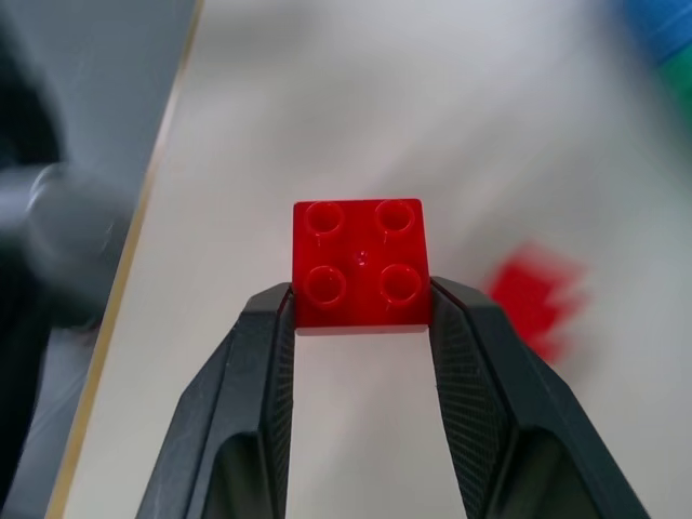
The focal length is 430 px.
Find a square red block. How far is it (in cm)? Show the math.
Position in the image: (361, 263)
Endpoints: (291, 268), (428, 264)
Apparent span = √((428 - 291)² + (268 - 264)²) = 137 px
True span ≈ 3.0 cm
Distance from the camera = focal length · true span / apparent span = 430 · 3.0 / 137 = 9.4 cm
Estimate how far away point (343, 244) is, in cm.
9.7
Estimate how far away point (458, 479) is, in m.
0.076
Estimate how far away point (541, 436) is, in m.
0.057
